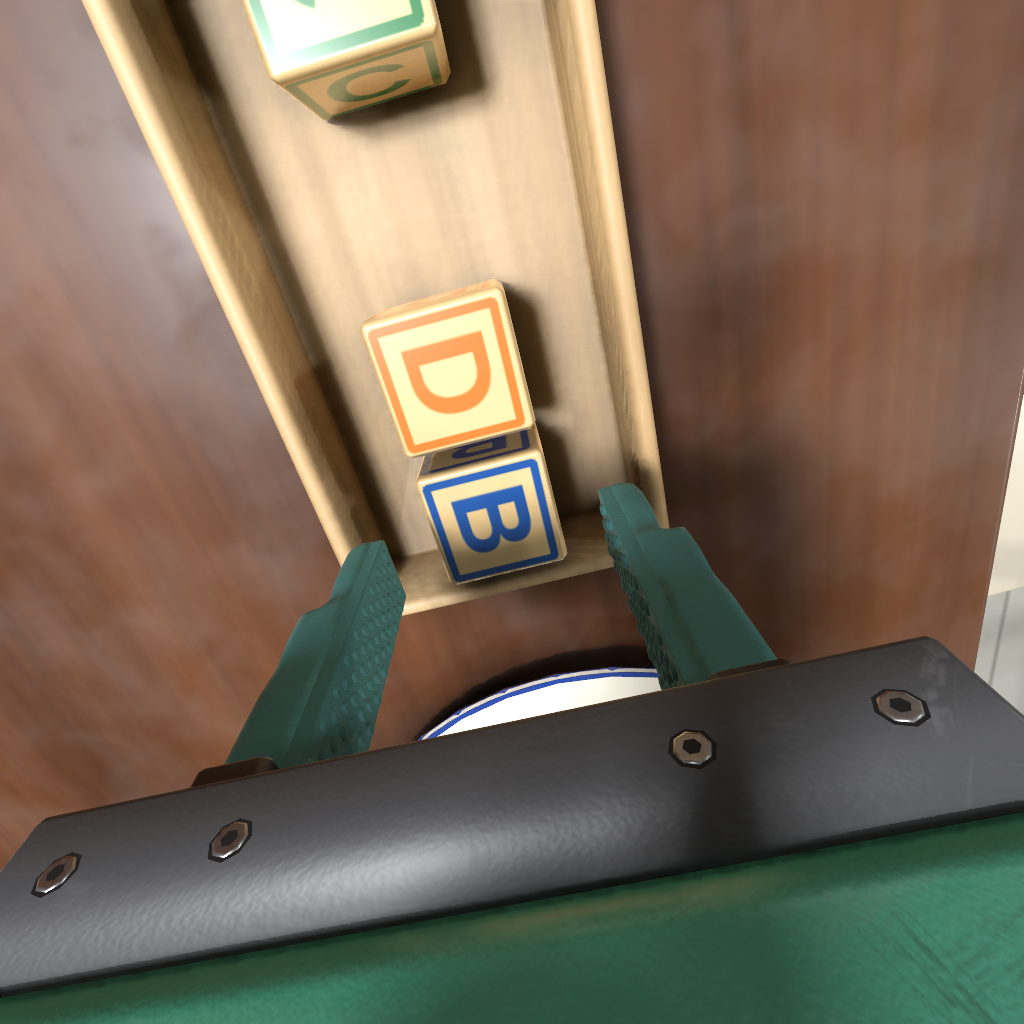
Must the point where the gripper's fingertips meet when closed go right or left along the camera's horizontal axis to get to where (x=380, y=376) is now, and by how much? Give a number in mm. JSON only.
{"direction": "left", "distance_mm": 32}

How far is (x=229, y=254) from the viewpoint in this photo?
0.479 feet

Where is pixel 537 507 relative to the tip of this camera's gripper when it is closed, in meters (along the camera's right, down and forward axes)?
(0.012, -0.010, 0.016)

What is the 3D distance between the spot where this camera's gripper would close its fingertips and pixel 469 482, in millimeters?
23

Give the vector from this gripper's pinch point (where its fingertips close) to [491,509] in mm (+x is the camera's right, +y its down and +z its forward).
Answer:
(-2, -10, 15)

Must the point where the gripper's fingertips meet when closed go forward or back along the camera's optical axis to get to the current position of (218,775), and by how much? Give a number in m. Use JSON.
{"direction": "back", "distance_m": 0.072}

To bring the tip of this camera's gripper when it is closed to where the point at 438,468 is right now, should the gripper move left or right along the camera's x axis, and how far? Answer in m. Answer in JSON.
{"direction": "left", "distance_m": 0.019}

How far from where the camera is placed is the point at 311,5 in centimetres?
11.5

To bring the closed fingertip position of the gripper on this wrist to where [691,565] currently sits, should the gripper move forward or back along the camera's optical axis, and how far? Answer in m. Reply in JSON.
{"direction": "back", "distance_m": 0.048}

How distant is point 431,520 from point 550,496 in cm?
3.8

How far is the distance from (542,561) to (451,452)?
0.05m

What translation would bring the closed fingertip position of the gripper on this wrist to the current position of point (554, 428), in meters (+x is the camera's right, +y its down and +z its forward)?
(0.019, -0.039, 0.047)

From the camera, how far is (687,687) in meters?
0.06

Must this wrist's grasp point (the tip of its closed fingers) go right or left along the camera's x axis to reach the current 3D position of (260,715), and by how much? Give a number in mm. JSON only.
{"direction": "left", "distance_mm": 40}

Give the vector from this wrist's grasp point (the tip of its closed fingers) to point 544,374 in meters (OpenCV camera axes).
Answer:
(0.015, -0.057, 0.038)

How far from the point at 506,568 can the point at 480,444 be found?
41 millimetres

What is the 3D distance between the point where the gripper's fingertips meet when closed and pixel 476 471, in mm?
24

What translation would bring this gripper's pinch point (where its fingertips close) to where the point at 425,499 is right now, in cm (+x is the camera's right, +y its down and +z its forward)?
(-2.2, -1.3, 1.3)

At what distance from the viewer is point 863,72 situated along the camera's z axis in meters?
0.16

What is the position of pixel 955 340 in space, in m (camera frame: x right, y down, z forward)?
(0.160, -0.062, 0.196)
